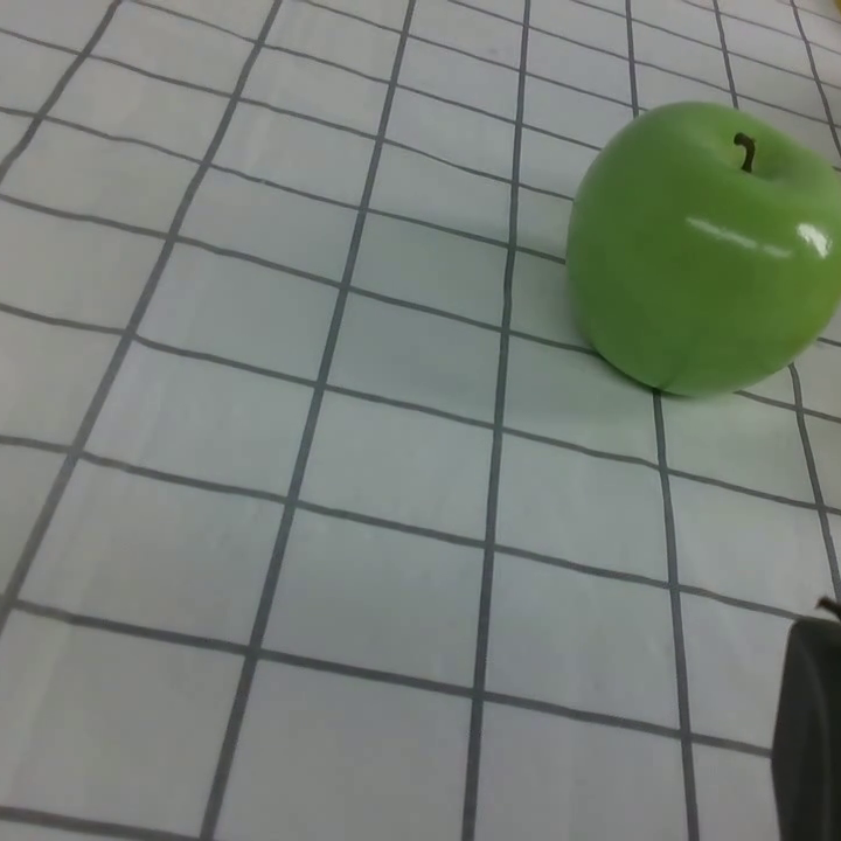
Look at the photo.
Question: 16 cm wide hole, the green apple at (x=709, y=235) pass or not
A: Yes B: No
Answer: A

